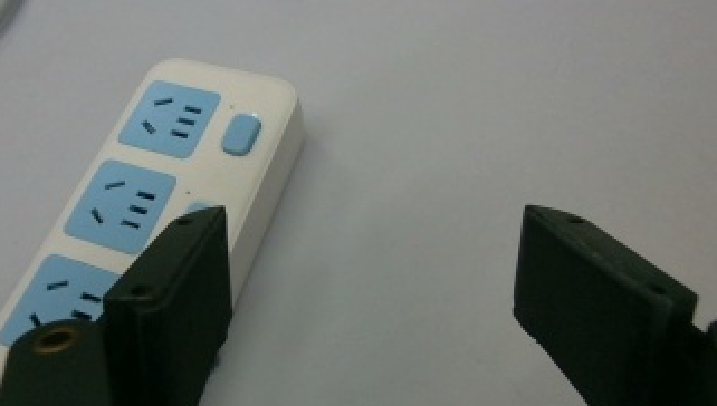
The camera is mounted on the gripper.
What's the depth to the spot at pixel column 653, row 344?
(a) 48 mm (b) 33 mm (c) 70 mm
c

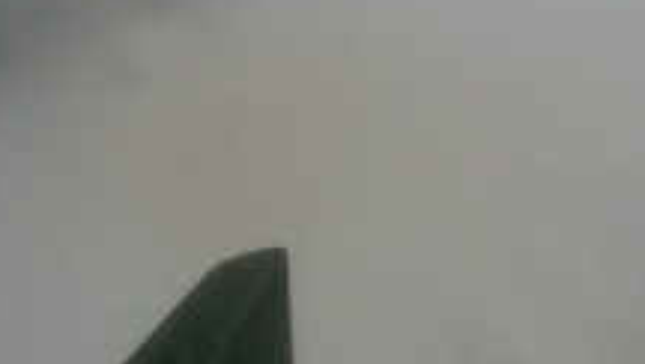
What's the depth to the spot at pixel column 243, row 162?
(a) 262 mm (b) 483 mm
a

